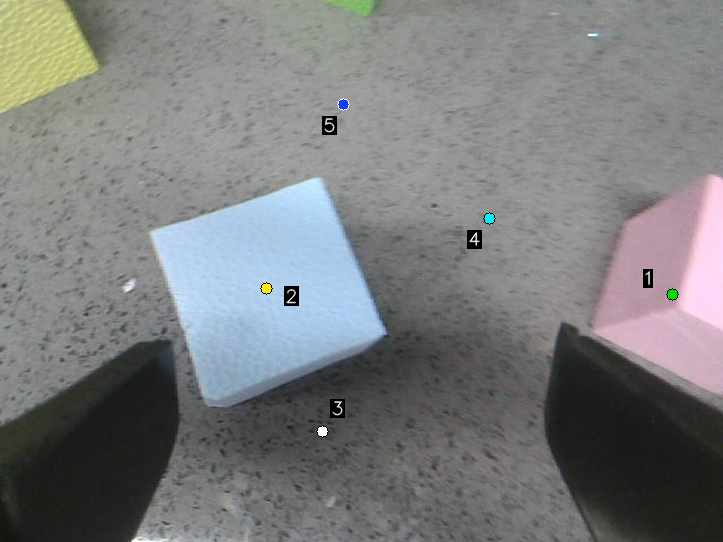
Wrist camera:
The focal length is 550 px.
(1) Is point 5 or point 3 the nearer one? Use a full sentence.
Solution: Comparing point 5 and point 3, the smaller distance from the camera belongs to point 3.
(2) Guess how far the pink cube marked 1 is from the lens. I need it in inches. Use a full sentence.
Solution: The distance between the lens and the pink cube marked 1 is 8.0 inches.
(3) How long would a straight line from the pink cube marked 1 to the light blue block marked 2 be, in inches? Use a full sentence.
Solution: The actual distance between the pink cube marked 1 and the light blue block marked 2 is close to 5.8 inches.
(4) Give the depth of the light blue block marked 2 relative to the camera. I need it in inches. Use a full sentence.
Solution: The camera sees the light blue block marked 2 at a depth of 7.1 inches.
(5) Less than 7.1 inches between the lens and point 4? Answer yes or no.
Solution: no
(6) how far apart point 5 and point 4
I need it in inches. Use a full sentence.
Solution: In the real scene, point 5 and point 4 are separated by 3.6 inches, point to point.
